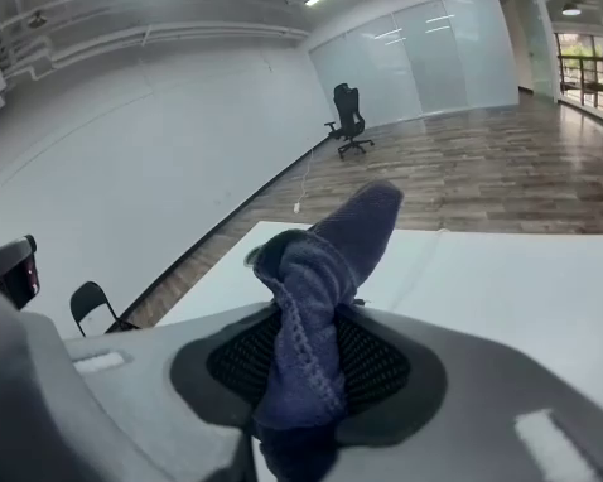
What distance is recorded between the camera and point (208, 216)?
8.355ft

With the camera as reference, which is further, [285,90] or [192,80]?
[285,90]

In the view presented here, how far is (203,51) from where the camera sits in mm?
1878

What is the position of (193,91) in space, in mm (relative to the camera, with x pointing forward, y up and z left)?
(1996, 2045, 1566)

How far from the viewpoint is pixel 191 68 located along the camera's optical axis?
1.860 m

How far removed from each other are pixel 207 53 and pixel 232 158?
178.0 centimetres

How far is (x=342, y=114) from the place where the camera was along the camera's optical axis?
234.7cm

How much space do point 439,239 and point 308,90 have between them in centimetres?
470.7

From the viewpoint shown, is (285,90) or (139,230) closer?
(139,230)

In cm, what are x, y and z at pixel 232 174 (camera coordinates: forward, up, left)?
(269.5, 98.5, 105.6)

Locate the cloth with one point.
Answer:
(316, 271)

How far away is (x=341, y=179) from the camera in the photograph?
2.275 metres

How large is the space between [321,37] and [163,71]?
3338 mm

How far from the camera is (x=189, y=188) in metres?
2.289

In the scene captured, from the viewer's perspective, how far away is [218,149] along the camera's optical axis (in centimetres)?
246.5

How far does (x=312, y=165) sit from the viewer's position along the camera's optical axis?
312.8cm

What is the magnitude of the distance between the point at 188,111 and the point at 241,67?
1330 mm

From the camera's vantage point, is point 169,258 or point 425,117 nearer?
point 169,258
